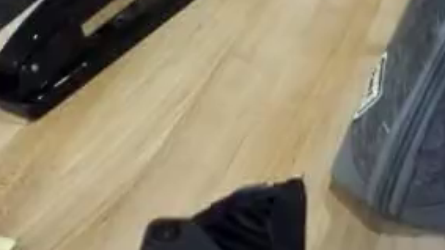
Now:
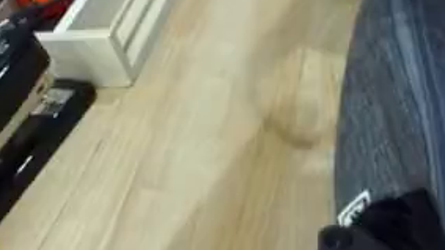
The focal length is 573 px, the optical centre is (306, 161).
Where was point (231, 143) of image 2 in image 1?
[311, 41]
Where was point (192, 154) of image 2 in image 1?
[277, 43]
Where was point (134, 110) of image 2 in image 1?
[234, 5]
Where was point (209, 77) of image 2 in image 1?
out of view
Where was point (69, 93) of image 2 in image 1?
out of view
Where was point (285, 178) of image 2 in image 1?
[351, 72]
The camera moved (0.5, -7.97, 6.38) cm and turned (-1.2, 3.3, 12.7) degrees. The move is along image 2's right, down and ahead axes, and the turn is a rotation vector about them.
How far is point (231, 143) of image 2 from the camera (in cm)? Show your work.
Same point in image 1: (311, 41)
Lens distortion: small
Without the rotation = (311, 41) rotated by (1.2, -3.3, -12.7) degrees = (250, 34)
Disparity in y = 34 - 143 = -109 px
Pixels from centre = 34 - 161 = -127 px
Depth = (focal length · move down - pixels from centre · move ahead) / disparity = (573 · (-7.97) - (-127) · 6.38) / (-109) = (-4566.81 - (-810.26)) / (-109) = -3756.55 / (-109) = 34.5 cm
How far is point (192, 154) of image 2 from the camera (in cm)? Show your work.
Same point in image 1: (277, 43)
Lens distortion: small
Without the rotation = (277, 43) rotated by (1.2, -3.3, -12.7) degrees = (217, 43)
Disparity in y = 43 - 154 = -111 px
Pixels from centre = 43 - 161 = -118 px
Depth = (focal length · move down - pixels from centre · move ahead) / disparity = (573 · (-7.97) - (-118) · 6.38) / (-111) = (-4566.81 - (-752.84)) / (-111) = -3813.97 / (-111) = 34.4 cm
